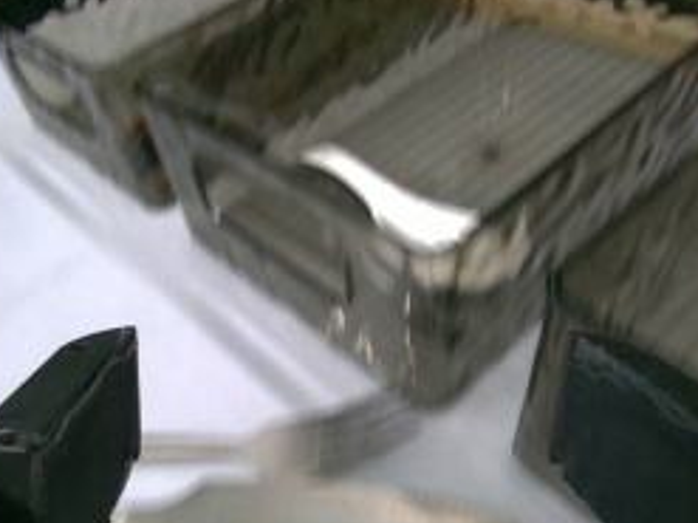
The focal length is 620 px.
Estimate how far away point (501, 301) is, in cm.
18.8
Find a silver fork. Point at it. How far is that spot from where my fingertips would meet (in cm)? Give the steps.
Where the fingertips would meet: pixel (333, 355), depth ≈ 11.2 cm
Silver fork: pixel (312, 445), depth ≈ 20.2 cm
Forward = object depth - fingertip depth = 20.2 - 11.2 = 9.0 cm
Right of the fingertips ≈ 0.0 cm
Down from the fingertips ≈ 3.5 cm
Distance = √(forward² + right² + down²) = √(9.0² + 0.0² + 3.5²) = 9.7 cm
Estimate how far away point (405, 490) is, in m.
0.192
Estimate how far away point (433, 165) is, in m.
0.293
